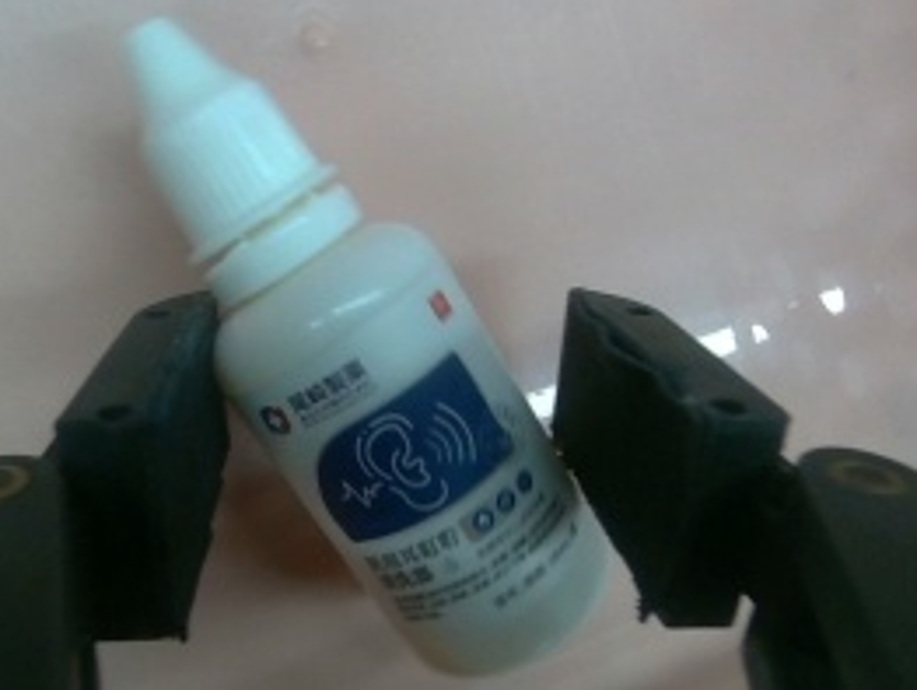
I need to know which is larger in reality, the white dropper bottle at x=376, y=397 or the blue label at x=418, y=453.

The white dropper bottle.

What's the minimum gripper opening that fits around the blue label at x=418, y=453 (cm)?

Approximately 1.3 centimetres.

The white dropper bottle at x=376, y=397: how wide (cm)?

Approximately 2.8 centimetres.

